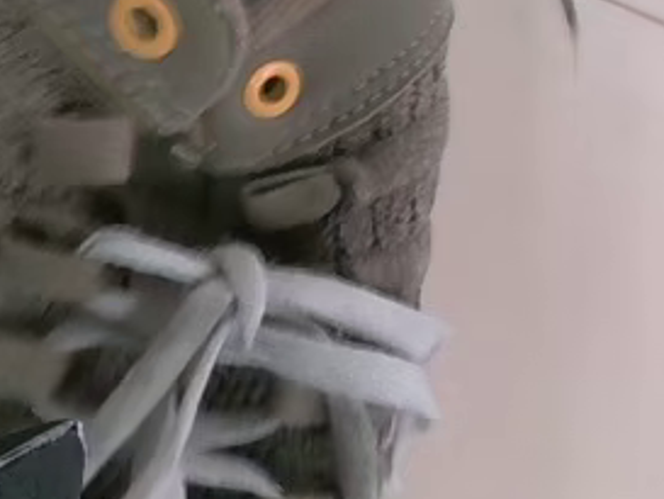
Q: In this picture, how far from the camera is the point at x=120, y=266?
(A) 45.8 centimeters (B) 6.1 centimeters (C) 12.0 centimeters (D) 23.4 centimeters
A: (C)
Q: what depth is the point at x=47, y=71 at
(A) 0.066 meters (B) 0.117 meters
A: (B)
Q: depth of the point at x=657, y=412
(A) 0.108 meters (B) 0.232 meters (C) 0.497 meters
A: (B)
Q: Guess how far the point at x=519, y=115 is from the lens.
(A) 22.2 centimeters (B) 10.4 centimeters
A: (A)
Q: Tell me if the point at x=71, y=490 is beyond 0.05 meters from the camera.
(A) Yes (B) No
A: (A)
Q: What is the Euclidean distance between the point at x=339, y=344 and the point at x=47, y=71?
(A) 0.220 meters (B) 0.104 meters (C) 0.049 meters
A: (C)
